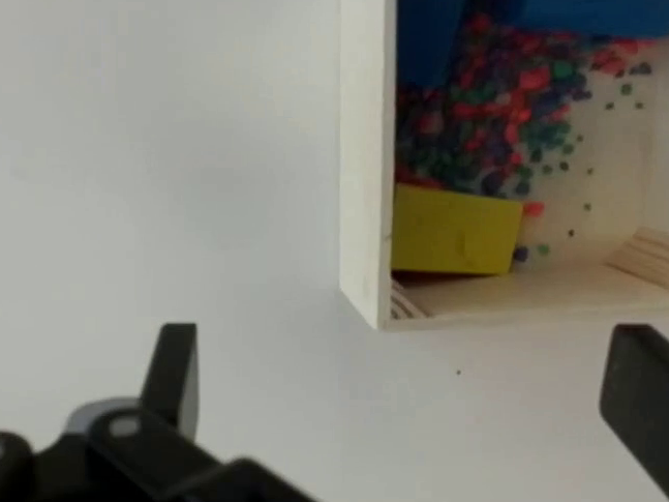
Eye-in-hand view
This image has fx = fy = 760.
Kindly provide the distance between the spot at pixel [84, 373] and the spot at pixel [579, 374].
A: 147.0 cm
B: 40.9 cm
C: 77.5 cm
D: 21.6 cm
D
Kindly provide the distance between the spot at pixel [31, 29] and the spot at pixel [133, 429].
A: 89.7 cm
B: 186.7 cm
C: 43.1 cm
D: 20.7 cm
D
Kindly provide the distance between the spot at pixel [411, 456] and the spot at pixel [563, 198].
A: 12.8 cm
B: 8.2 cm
A
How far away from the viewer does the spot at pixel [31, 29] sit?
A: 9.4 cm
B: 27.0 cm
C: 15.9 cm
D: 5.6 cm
B
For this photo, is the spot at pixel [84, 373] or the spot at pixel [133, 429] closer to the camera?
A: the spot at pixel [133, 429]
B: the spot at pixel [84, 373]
A
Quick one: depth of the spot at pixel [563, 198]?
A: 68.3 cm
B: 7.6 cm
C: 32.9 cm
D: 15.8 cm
C
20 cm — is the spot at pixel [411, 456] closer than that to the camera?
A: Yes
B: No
B
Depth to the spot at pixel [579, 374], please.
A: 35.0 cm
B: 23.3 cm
A
